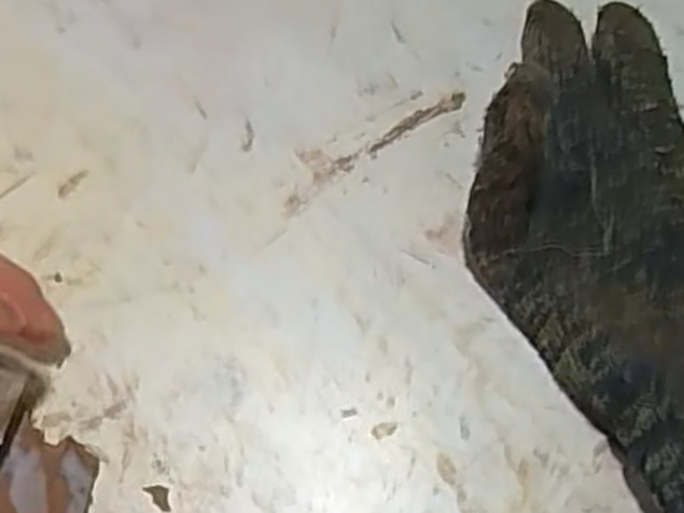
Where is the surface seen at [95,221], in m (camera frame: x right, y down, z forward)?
(-0.089, -0.013, 0.306)

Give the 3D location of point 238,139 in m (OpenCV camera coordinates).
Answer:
(-0.040, -0.045, 0.321)

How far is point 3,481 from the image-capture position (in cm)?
26.0

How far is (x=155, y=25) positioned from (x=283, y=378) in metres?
0.158

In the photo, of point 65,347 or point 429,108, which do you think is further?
point 429,108

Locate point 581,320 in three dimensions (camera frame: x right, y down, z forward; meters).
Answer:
(0.075, 0.020, 0.270)

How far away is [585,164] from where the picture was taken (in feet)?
0.994

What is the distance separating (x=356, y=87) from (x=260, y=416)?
13.3 centimetres

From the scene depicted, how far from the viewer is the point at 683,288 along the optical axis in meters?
0.286

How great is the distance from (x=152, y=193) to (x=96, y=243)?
27 mm

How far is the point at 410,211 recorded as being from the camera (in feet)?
1.011

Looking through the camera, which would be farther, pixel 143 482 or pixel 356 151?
pixel 356 151

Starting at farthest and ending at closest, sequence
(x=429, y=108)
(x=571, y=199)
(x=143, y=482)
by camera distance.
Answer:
(x=429, y=108), (x=571, y=199), (x=143, y=482)

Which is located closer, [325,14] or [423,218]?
[423,218]

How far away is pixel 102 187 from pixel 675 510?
217 millimetres

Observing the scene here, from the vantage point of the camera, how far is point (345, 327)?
0.289m

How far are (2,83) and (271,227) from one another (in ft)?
0.415

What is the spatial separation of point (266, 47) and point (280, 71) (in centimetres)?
1.4

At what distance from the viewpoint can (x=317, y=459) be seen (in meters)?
0.271

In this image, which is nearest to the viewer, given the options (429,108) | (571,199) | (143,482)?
(143,482)

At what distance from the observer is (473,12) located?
13.74 inches

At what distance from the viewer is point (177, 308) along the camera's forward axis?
292mm

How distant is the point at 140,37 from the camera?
0.341 m
